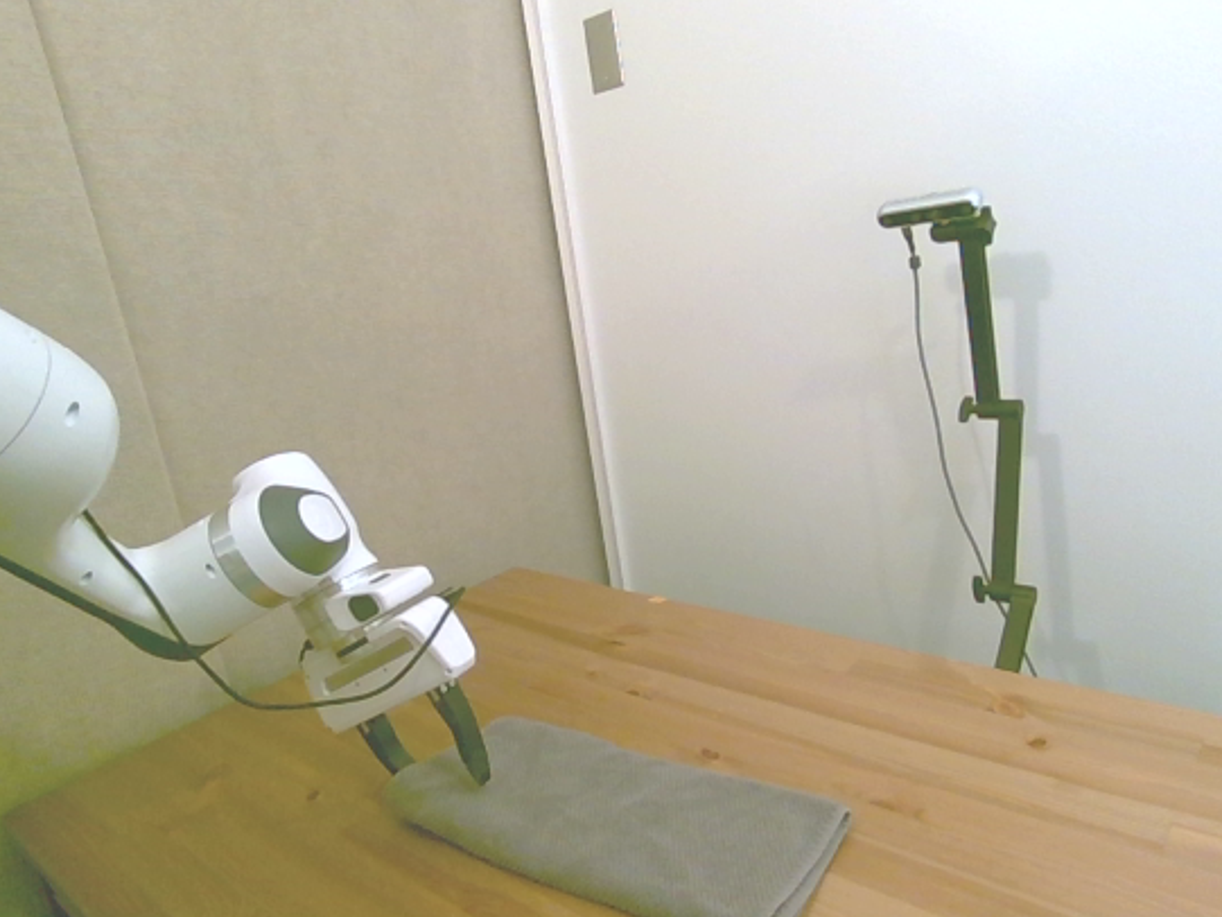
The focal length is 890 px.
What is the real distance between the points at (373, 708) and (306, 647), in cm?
10.2
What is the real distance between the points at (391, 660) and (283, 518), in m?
0.173
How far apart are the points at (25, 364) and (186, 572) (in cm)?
24.8
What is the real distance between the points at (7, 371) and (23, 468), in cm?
5.8
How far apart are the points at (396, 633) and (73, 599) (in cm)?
24.5
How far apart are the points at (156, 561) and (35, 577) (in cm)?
10.3
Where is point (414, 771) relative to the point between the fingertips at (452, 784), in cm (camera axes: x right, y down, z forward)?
-4.2, -0.5, 2.2
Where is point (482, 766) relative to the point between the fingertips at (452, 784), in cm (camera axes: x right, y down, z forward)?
3.2, -2.5, -2.6
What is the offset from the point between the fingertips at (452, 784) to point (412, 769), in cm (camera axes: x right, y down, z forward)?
-4.4, -0.8, 2.1
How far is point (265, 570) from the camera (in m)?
0.703
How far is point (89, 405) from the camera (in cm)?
53.7
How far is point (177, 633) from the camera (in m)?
0.713
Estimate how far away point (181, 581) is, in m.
0.703
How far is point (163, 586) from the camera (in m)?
0.704
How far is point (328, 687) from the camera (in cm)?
85.8
